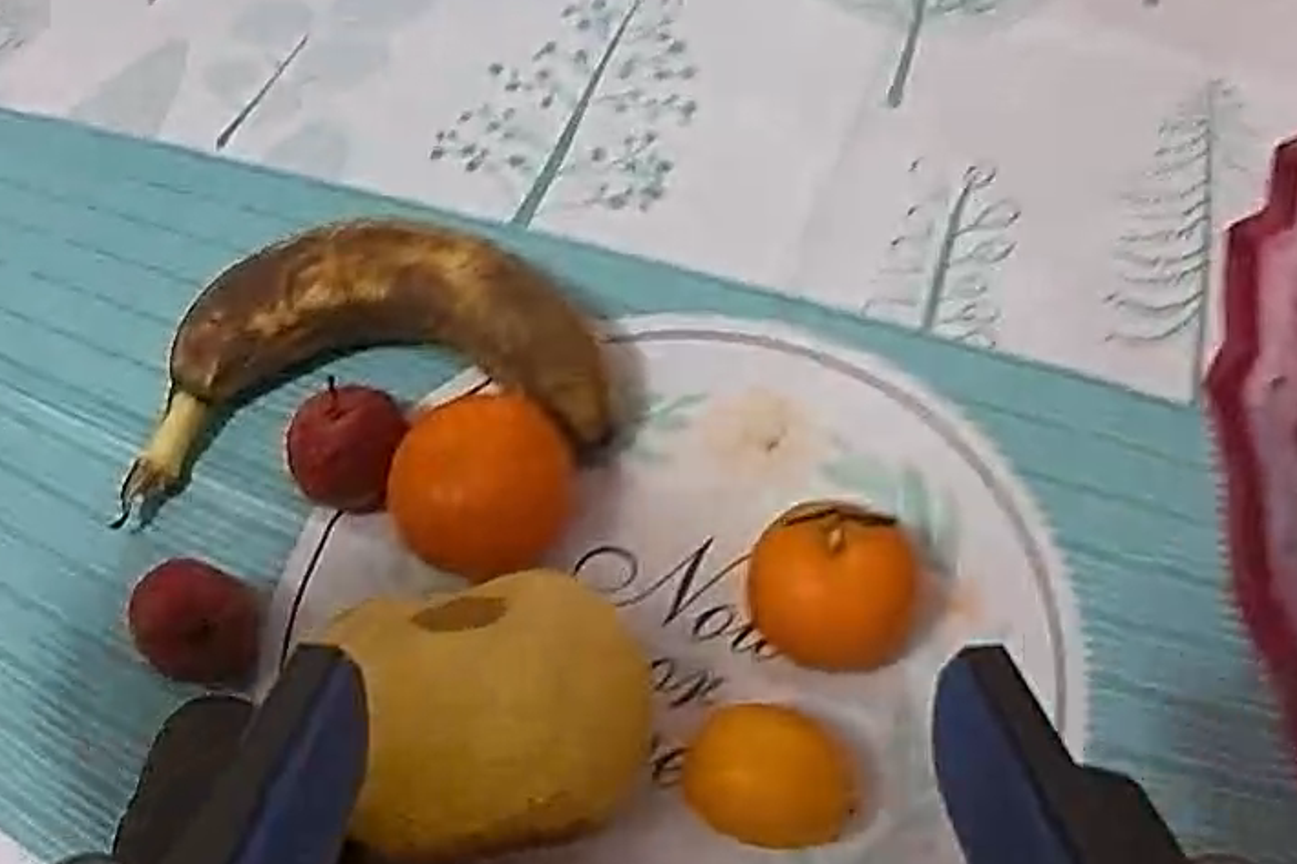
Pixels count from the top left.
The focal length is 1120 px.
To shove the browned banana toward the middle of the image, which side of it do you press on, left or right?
left
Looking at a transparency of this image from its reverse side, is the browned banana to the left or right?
right
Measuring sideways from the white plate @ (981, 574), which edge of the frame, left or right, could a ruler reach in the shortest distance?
right
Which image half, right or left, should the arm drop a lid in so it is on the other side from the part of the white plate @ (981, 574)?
left
